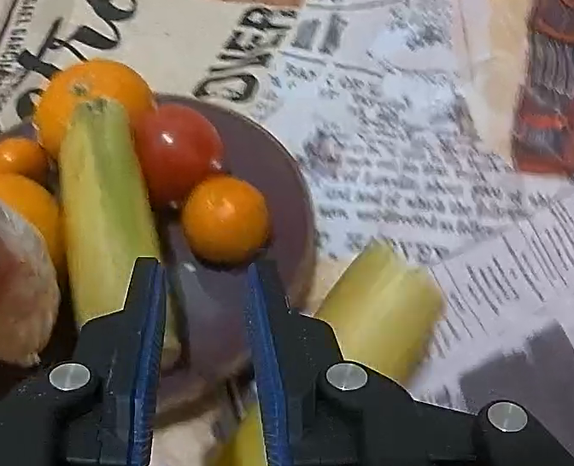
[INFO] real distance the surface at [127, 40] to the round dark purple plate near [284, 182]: 206 mm
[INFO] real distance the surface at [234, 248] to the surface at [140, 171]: 50 mm
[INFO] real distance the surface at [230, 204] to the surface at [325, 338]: 126 mm
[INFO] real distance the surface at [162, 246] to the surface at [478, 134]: 189 mm
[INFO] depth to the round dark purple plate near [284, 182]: 245 mm
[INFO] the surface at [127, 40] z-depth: 364 mm
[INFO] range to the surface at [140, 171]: 206 mm
